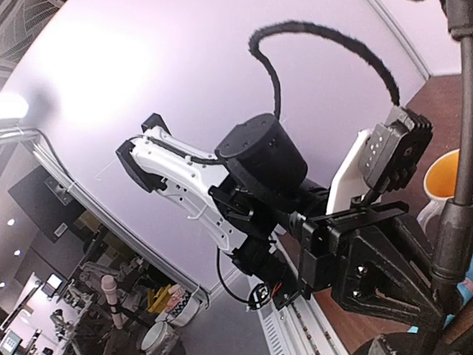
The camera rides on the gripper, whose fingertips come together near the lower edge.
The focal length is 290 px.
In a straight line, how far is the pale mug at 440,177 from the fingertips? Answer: 0.354 metres.
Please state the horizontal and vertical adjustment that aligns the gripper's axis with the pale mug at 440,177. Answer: 0.228 metres right, then 0.030 metres down.
